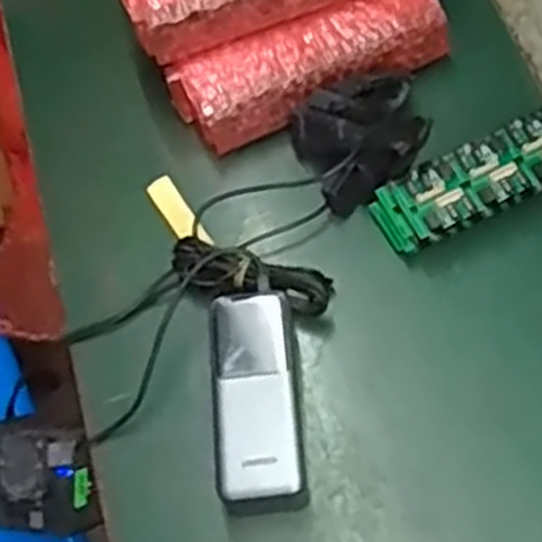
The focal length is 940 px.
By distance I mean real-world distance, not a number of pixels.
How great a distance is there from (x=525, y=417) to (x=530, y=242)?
0.128 metres

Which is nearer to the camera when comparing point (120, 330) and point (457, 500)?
point (457, 500)

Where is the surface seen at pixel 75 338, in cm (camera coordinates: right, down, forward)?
(-13.8, 4.7, 68.6)

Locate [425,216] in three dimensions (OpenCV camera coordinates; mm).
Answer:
(107, -38, 644)

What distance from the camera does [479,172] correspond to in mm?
654

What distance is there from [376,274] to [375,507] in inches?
6.50

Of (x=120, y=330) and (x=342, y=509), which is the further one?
(x=120, y=330)

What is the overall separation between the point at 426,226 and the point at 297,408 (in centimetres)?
15.2

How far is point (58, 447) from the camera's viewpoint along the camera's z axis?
2.137ft

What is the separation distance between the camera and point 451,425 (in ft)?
2.074

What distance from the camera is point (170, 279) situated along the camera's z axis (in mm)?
678

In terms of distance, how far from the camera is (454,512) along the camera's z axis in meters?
0.613

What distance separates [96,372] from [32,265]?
506 mm

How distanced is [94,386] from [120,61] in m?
0.302

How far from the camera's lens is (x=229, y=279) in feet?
2.148

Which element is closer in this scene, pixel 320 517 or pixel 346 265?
pixel 320 517

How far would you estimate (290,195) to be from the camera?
68.2 cm

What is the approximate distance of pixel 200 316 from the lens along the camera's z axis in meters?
0.670

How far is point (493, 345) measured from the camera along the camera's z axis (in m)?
0.653

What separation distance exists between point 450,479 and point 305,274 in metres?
0.165

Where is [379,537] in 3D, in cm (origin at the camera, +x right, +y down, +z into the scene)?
(6.8, 16.4, 60.4)
